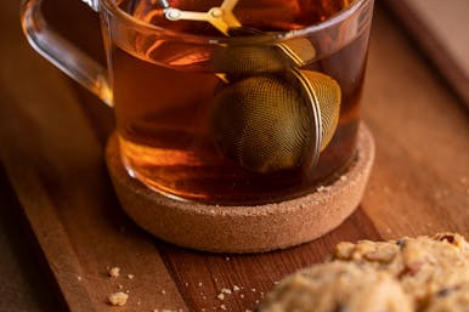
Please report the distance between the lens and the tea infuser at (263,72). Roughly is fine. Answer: 59 cm
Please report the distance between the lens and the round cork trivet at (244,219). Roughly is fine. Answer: 61 cm
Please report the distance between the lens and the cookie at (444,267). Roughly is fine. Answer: 57 cm
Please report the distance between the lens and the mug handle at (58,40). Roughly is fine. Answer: 65 cm
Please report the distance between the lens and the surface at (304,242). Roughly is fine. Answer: 62 cm
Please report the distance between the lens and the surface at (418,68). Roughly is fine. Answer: 71 cm
